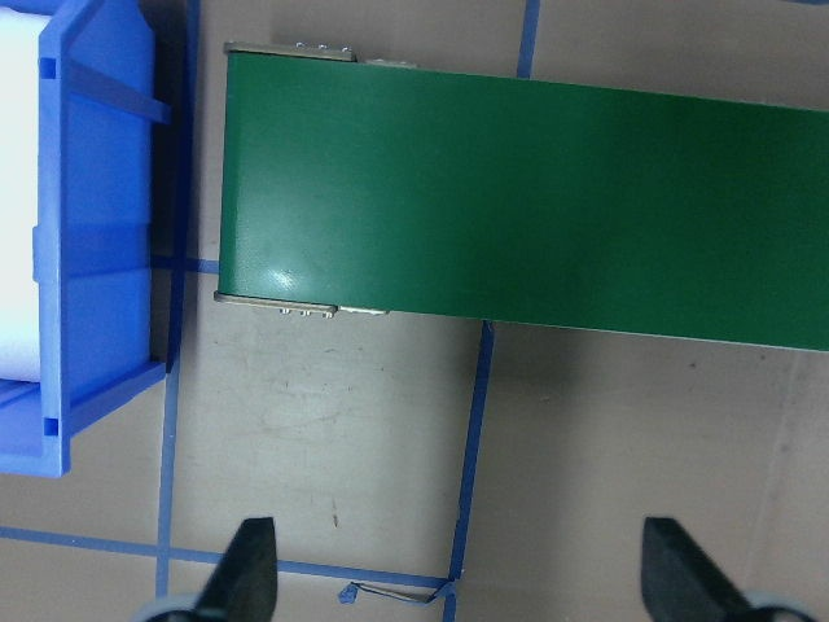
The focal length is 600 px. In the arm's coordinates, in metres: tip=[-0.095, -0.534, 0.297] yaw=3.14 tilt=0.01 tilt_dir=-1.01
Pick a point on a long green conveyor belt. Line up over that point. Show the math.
Long green conveyor belt: at (386, 188)
Where the gripper would land: (438, 346)
Error right in the picture ≈ -0.033 m
Error up in the picture ≈ 0.113 m
Picture right, in the arm's axes = (cos(yaw), sin(yaw)) = (cos(3.14), sin(3.14)) = (-1.000, 0.002)
Picture up, in the arm's axes = (-sin(yaw), cos(yaw)) = (-0.002, -1.000)
Move = error right × picture right + error up × picture up = -0.033 × (-1.000, 0.002) + 0.113 × (-0.002, -1.000) = (0.033, -0.113) m
Target = tip + move = (-0.095, -0.534) + (0.033, -0.113) = (-0.062, -0.647) m
Length of the move = √(0.033² + (-0.113)²) = 0.118 m
Lined up already (within 0.02 m)? 0.118 ≥ 0.02, so no
